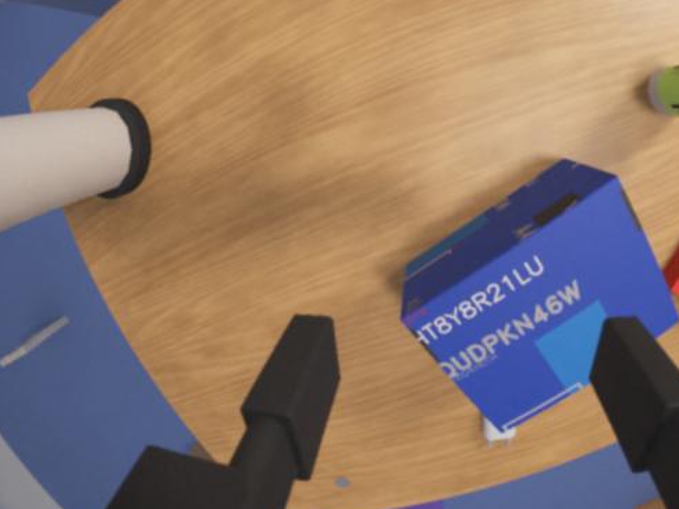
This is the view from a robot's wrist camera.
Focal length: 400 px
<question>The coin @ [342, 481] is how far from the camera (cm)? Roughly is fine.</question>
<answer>41 cm</answer>
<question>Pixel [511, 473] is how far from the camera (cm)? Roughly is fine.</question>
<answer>37 cm</answer>
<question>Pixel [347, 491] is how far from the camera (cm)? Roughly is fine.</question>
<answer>42 cm</answer>
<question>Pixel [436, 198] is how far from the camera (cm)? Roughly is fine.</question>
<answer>29 cm</answer>
